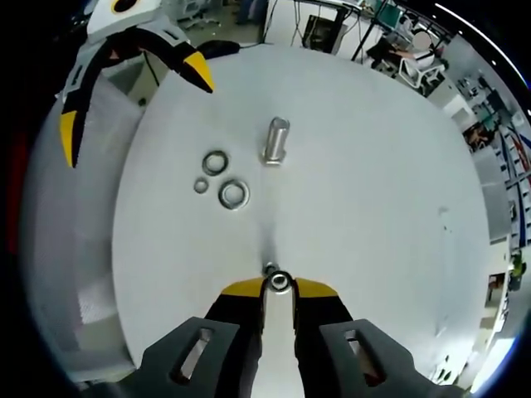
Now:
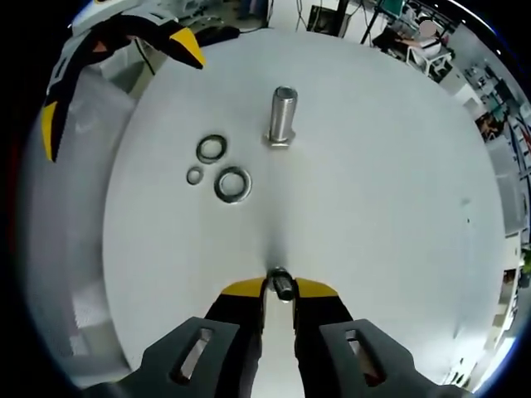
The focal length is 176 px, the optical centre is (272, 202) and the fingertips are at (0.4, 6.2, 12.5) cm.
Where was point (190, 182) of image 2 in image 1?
[197, 191]
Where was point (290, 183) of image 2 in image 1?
[281, 195]
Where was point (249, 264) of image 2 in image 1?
[247, 265]
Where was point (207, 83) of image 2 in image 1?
[211, 101]
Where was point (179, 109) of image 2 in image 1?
[185, 123]
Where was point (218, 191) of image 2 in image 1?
[221, 200]
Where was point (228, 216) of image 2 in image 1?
[229, 222]
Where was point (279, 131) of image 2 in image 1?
[273, 152]
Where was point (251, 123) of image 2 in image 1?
[249, 139]
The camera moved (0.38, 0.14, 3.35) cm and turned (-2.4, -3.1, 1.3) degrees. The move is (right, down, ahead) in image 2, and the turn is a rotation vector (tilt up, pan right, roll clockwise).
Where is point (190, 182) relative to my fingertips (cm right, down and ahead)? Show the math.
In image 1: (197, 191)
Lens distortion: small
Without the rotation = (197, 191) rotated by (2.4, 3.1, -1.3) degrees = (207, 185)
Parallax in x = 207 - 190 = 17 px
Pixels from centre = 207 - 272 = -65 px
Depth = (focal length * move right - pixels from centre * move ahead) / parallax = (176 * 0.38 - (-65) * 3.35) / 17 = (66.88 - (-217.75)) / 17 = 284.63 / 17 = 16.7 cm
Right of the camera: about -8.5 cm
Down from the camera: about -2.1 cm
From the fingertips = (right, down, depth) - fingertips = (-8.5, -2.1, 16.7) - (0.4, 6.2, 12.5) = (-8.9, -8.3, 4.2) cm
Between the fingers? no
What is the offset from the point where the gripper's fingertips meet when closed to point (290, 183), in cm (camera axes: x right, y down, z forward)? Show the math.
In image 1: (281, 195)
Lens distortion: small
Without the rotation = (281, 195) rotated by (2.4, 3.1, -1.3) degrees = (290, 187)
Parallax in y = 187 - 183 = 4 px, too small to triangulate
Depth: about 16.7 cm
Right of the camera = (x - centre x) * depth / focal length = (290 - 272) * 16.7 / 176 = 1.7 cm
Down from the camera = (y - centre y) * depth / focal length = (183 - 202) * 16.7 / 176 = -1.8 cm
From the fingertips = (right, down, depth) - fingertips = (1.7, -1.8, 16.7) - (0.4, 6.2, 12.5) = (1.3, -8.0, 4.2) cm
Between the fingers? no
